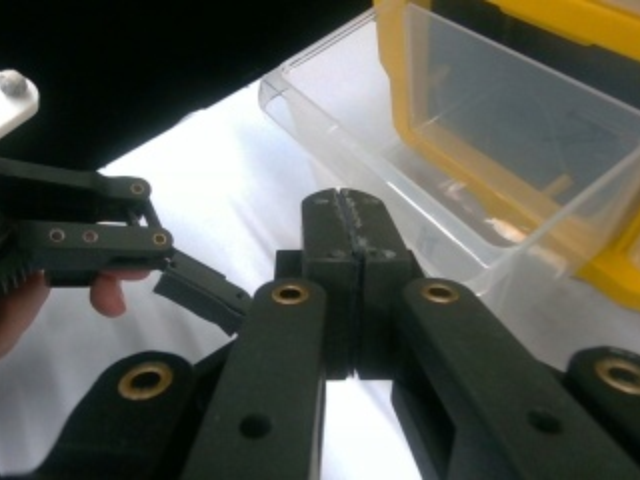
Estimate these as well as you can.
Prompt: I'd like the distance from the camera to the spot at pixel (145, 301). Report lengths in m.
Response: 0.247

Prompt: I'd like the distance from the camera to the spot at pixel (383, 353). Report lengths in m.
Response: 0.086

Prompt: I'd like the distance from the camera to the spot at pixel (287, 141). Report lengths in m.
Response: 0.304

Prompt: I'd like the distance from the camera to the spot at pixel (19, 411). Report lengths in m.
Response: 0.222

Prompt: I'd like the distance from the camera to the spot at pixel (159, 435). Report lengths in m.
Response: 0.051

